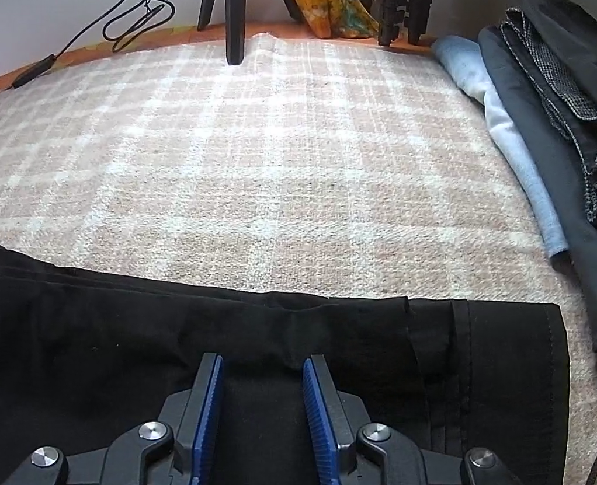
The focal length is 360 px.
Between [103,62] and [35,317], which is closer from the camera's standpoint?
[35,317]

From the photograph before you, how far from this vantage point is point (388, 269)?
156 mm

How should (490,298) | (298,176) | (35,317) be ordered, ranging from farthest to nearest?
(298,176), (490,298), (35,317)

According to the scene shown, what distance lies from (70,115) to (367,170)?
9.05 inches

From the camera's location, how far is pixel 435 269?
159 mm

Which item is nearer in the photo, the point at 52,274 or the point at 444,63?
the point at 52,274

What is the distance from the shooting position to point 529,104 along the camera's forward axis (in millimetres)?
193

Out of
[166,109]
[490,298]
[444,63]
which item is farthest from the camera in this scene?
[444,63]

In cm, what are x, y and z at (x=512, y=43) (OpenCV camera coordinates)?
(16.5, -15.2, 21.4)

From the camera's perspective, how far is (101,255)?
154 millimetres

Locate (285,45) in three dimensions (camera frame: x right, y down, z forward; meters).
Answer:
(-0.007, -0.182, 0.304)

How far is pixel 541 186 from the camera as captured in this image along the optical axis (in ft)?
0.578

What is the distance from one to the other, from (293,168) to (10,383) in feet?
0.563

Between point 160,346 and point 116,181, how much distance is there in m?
0.114

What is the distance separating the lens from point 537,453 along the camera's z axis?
93 mm

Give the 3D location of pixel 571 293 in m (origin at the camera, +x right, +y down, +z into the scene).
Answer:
(0.148, 0.023, 0.156)

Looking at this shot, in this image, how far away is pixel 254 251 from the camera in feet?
0.521

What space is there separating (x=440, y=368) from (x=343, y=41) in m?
0.314

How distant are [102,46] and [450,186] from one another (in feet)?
1.278

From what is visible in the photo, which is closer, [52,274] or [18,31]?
[52,274]

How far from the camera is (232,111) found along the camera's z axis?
23.2cm

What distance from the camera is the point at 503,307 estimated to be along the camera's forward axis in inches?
4.95

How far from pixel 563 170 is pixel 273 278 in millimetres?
168
